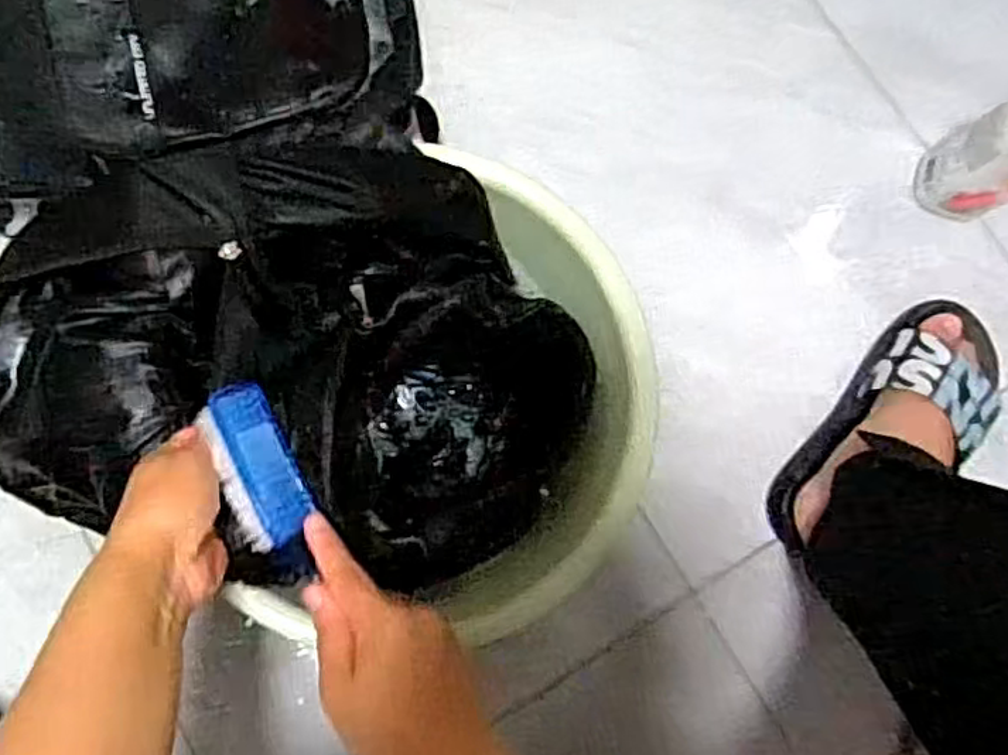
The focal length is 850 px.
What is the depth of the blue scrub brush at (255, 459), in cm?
50.3
